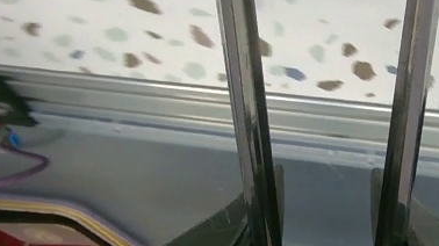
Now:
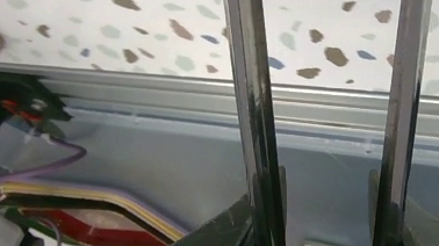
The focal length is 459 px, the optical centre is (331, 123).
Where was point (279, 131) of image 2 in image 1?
[279, 140]
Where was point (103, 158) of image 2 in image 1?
[62, 167]
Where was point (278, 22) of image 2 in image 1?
[312, 34]
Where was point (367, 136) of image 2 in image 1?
[370, 147]
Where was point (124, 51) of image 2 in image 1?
[126, 55]
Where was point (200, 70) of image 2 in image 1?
[210, 78]
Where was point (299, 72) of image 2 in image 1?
[319, 84]
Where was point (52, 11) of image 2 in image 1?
[51, 8]
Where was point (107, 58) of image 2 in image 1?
[102, 62]
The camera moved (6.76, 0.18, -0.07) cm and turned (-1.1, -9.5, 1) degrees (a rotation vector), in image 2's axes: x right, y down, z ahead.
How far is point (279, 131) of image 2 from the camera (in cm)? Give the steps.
Same point in image 1: (279, 140)
Lens distortion: small
With the camera's turn undone = (279, 140) rotated by (1.1, 9.5, -1) degrees = (356, 131)
Shift in x = 356 - 279 = 77 px
Pixels from centre = 356 - 331 = 25 px
Depth = (focal length · move right - pixels from centre · move ahead) / shift = (459 · 6.76 - 25 · (-0.07)) / 77 = (3102.84 - (-1.75)) / 77 = 3104.59 / 77 = 40.3 cm
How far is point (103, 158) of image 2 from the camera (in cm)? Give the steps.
Same point in image 1: (62, 167)
Lens distortion: small
With the camera's turn undone = (62, 167) rotated by (1.1, 9.5, -1) degrees = (157, 159)
Shift in x = 157 - 103 = 54 px
Pixels from centre = 157 - 331 = -174 px
Depth = (focal length · move right - pixels from centre · move ahead) / shift = (459 · 6.76 - (-174) · (-0.07)) / 54 = (3102.84 - 12.18) / 54 = 3090.66 / 54 = 57.2 cm
